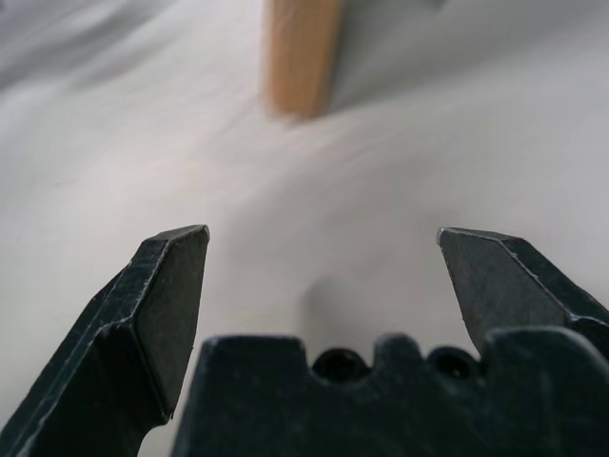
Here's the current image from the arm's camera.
(1) How much distance separates the camera from the surface at x=453, y=235?
Solution: 0.096 m
(2) How much distance separates the camera from the surface at x=462, y=307?
Solution: 0.092 m
(3) How much distance separates the camera from the surface at x=467, y=235?
Solution: 0.088 m
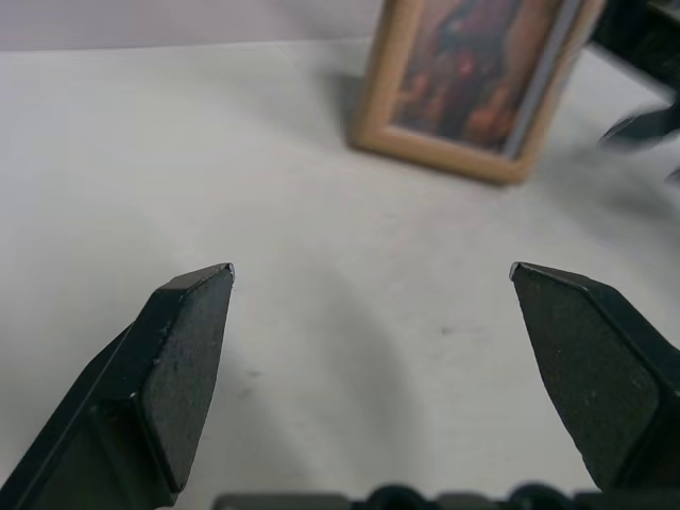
(4) How much distance separates the camera from the surface at x=651, y=355?
Solution: 0.063 m
(5) How much distance separates the camera from the surface at x=409, y=402?
Solution: 0.148 m
(6) How much distance separates the camera from the surface at x=200, y=423?
Solution: 0.080 m
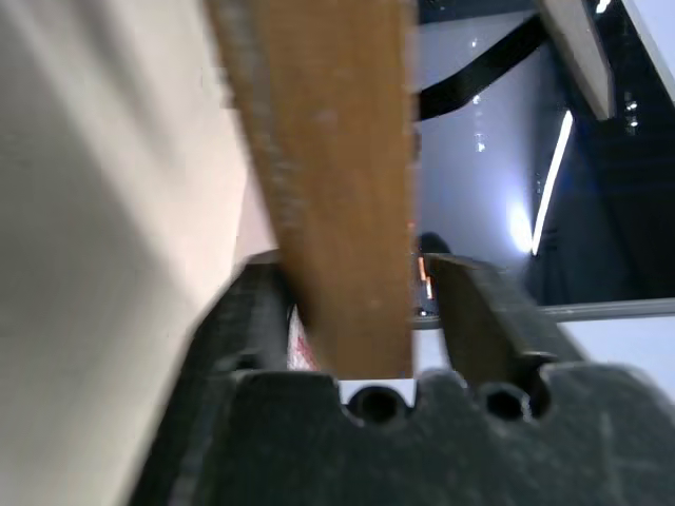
(7) How much distance separates the camera from the surface at x=360, y=224?
Solution: 0.080 m
(8) How much distance separates the camera from the surface at x=219, y=399?
Solution: 0.064 m
(9) How much distance separates the camera from the surface at x=381, y=297?
Solution: 0.088 m
